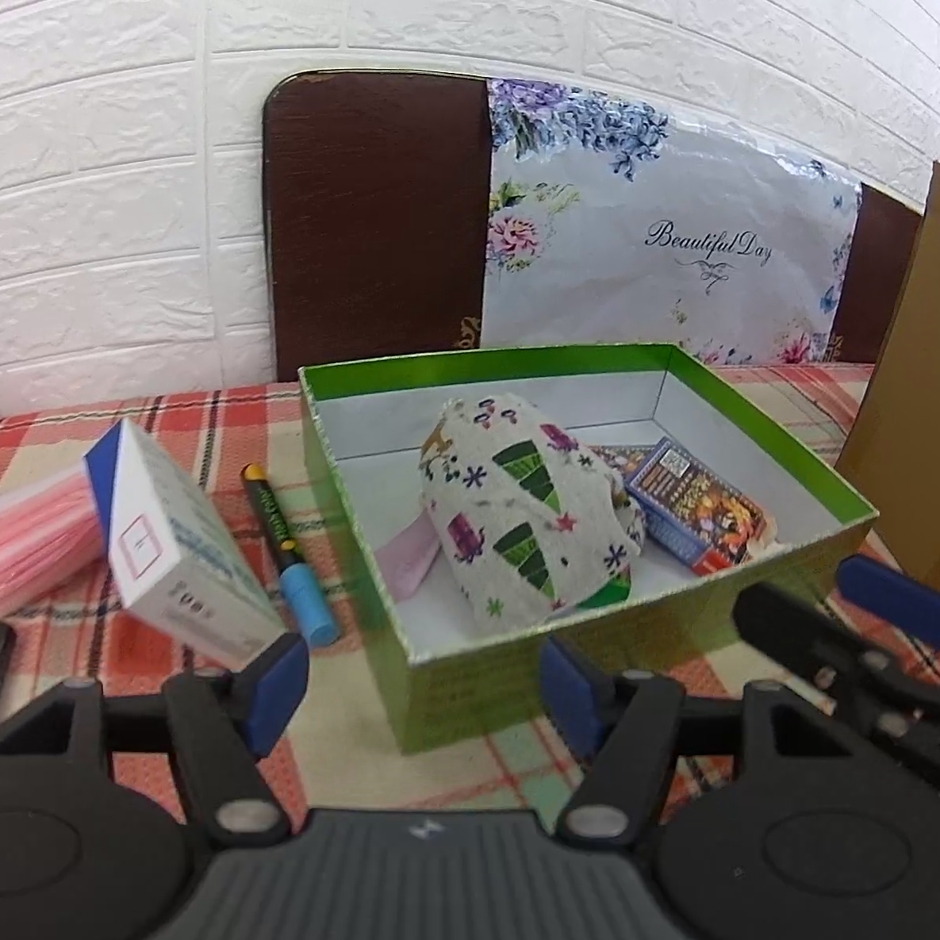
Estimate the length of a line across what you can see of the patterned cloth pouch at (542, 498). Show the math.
Actual size ≈ 9.3 cm
Endpoints: (435, 528), (619, 478)
Size in the image = sqrt((619 - 435)^2 + (528 - 478)^2) = 191 px
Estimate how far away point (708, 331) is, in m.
0.545
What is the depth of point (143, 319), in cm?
42.4
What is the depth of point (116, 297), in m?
0.406
